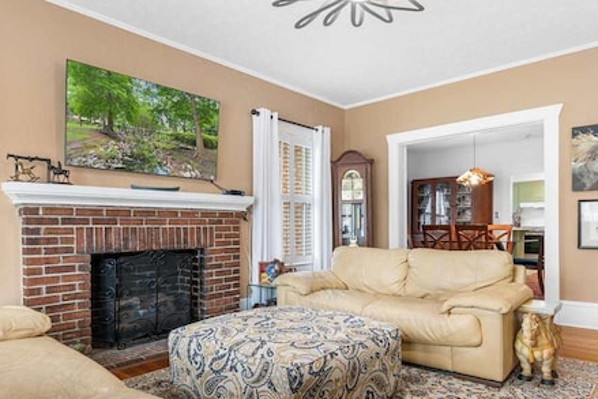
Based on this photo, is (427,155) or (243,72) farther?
(427,155)

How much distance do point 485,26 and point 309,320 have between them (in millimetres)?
2884

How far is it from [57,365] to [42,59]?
2.41 m

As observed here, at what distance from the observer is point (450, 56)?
4211 mm

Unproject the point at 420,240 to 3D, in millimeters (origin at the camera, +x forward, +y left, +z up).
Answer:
(8287, -2434, -832)

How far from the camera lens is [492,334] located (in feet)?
8.30

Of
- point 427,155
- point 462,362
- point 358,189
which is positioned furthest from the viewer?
point 427,155

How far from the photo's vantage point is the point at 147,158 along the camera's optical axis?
11.8ft

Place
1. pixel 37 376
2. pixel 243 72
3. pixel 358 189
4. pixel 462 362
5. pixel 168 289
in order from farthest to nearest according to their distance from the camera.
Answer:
1. pixel 358 189
2. pixel 243 72
3. pixel 168 289
4. pixel 462 362
5. pixel 37 376

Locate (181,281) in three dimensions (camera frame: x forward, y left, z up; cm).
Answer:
(395, 112, -79)

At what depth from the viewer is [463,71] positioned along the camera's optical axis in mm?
4610

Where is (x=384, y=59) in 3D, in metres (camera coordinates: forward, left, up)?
(4.27, -0.87, 1.41)

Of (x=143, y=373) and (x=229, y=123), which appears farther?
(x=229, y=123)

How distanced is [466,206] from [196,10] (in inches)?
254

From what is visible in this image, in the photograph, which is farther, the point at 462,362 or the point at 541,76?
the point at 541,76

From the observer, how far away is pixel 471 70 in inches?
180

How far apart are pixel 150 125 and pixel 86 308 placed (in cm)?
158

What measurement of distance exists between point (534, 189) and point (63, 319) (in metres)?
7.98

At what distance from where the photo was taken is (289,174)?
507cm

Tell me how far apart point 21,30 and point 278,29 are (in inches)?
75.7

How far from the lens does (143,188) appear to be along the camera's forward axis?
351 cm

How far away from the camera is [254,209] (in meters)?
4.50

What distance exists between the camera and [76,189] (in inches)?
118
